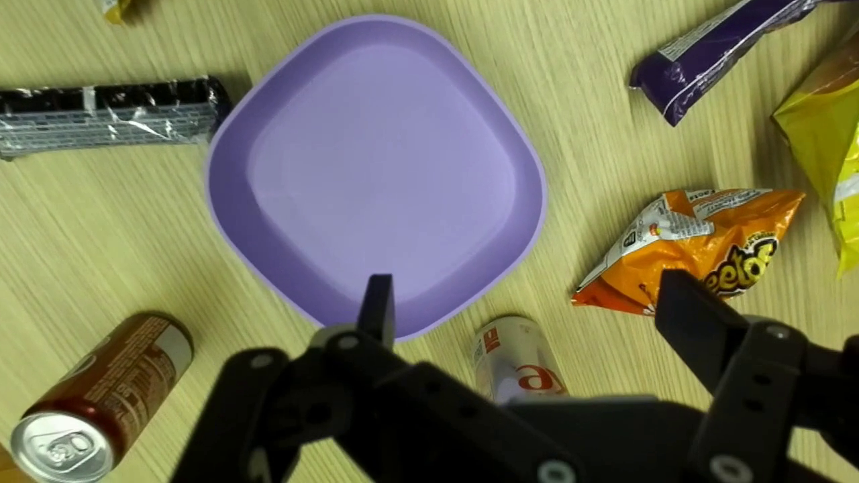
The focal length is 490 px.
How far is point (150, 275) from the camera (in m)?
0.345
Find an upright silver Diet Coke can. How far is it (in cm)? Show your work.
Position in the image: (513, 355)
Edges: (472, 363), (552, 354)
Apparent size = sqrt((552 - 472)^2 + (363 - 354)^2) = 81 px
Physical size: about 5.4 cm
Distance = focal length * physical size / apparent size = 490 * 5.4 / 81 = 32.7 cm
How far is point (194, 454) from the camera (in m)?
0.079
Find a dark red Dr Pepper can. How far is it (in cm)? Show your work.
Position in the image: (115, 388)
Edges: (74, 367), (138, 437)
Apparent size = sqrt((138 - 74)^2 + (437 - 367)^2) = 95 px
Physical size: about 5.5 cm
Distance = focal length * physical size / apparent size = 490 * 5.5 / 95 = 28.4 cm
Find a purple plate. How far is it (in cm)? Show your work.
Position in the image: (383, 174)
Edges: (274, 68), (476, 299)
Apparent size = sqrt((476 - 274)^2 + (299 - 68)^2) = 307 px
Physical size: about 18.4 cm
Distance = focal length * physical size / apparent size = 490 * 18.4 / 307 = 29.4 cm
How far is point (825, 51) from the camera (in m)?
0.297
